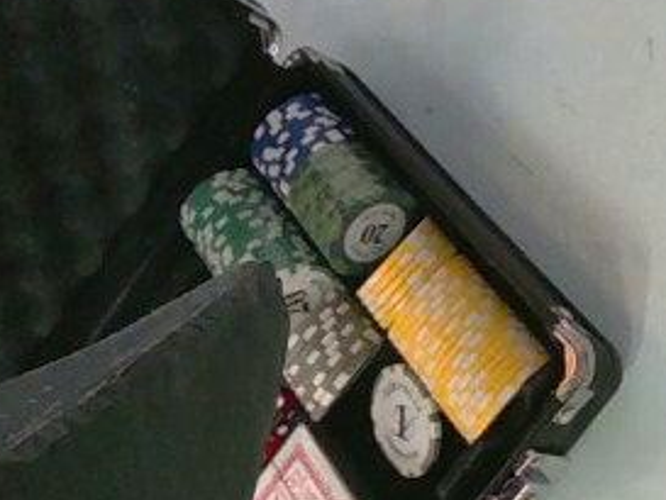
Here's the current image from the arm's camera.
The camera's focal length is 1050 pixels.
**Question:** Checking: how far is point [225, 367] from my camera right now in centimeters? Use a full sentence.
**Answer:** The depth at point [225, 367] is 13.4 centimetres.

**Question:** Give an estimate of the distance between point [381, 91] and point [191, 306]. [centimeters] Use a full sentence.
**Answer:** distance from point [381, 91] to point [191, 306] is roughly 34.6 centimetres

**Question:** depth from camera for point [20, 230]
[centimeters] Use a full sentence.
**Answer:** The distance from the camera to point [20, 230] is 48.2 centimetres.

**Question:** Point [511, 352] farther than point [191, 306] by in centimeters? Use a full sentence.
**Answer:** Measured from the camera, point [511, 352] sits behind point [191, 306] by 20.5 centimetres.

